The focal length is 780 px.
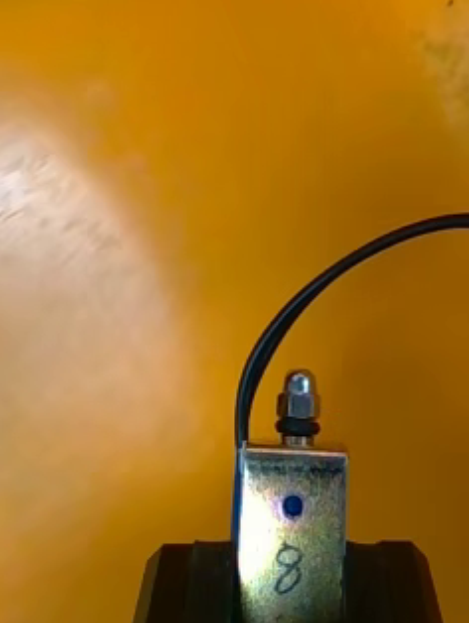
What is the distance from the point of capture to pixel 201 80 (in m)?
0.145

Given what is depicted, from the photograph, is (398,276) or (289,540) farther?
(398,276)

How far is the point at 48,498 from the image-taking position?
0.484ft

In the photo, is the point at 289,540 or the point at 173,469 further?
the point at 173,469

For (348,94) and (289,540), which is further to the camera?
(348,94)

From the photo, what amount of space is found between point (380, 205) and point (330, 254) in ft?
0.045

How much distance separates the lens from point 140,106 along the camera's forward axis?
144 mm

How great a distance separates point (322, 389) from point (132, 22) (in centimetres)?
7.8

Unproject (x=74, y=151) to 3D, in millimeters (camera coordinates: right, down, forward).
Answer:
(-30, -30, 144)

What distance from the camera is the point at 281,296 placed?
0.148 metres

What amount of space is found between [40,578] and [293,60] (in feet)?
0.345

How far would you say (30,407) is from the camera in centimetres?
14.6

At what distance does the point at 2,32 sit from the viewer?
142 mm

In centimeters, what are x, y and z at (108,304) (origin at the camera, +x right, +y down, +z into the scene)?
(-2.3, -0.2, 14.6)

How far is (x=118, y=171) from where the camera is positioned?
145 mm

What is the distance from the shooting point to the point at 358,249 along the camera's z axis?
0.148 meters

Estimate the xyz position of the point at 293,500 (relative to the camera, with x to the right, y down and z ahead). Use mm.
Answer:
(8, 24, 105)

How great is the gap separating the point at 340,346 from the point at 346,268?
15 mm

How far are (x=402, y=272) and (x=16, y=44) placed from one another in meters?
0.084

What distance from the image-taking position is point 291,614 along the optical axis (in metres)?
0.102

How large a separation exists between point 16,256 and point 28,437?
3.2 centimetres
